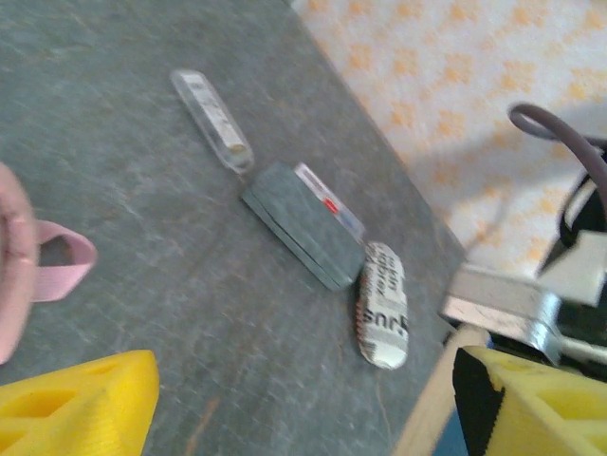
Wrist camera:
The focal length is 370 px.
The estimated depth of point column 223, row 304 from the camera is 351 mm.
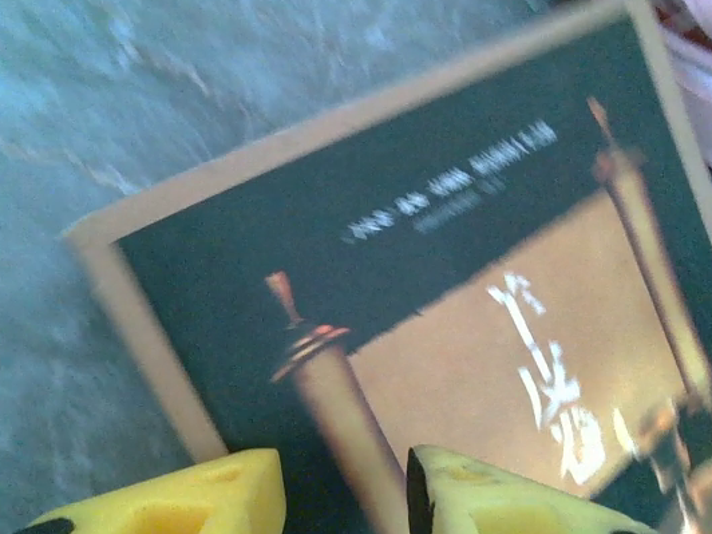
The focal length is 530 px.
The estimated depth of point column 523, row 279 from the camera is 117 mm.
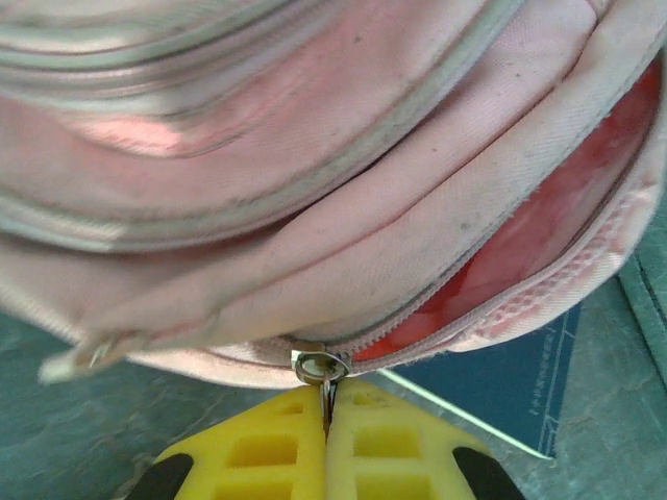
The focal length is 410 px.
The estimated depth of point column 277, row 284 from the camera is 95 mm.
